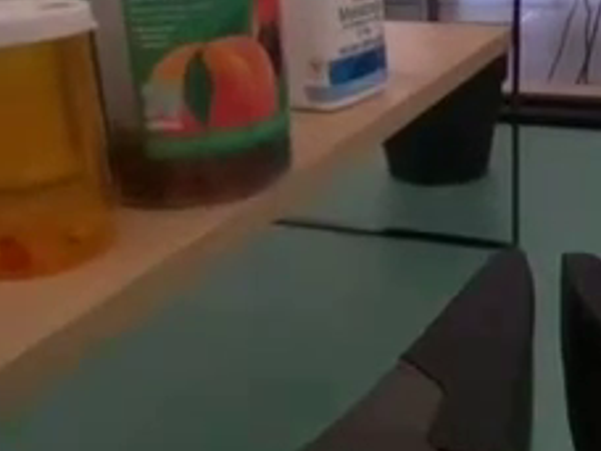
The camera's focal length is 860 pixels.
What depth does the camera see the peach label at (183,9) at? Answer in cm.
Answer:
25.1 cm
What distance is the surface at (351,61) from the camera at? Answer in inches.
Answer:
14.3 in
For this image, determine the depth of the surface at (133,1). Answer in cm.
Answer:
25.0 cm
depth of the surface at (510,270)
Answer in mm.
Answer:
97 mm
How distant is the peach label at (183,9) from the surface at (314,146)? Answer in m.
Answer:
0.088 m
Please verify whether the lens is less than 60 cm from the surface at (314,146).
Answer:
yes
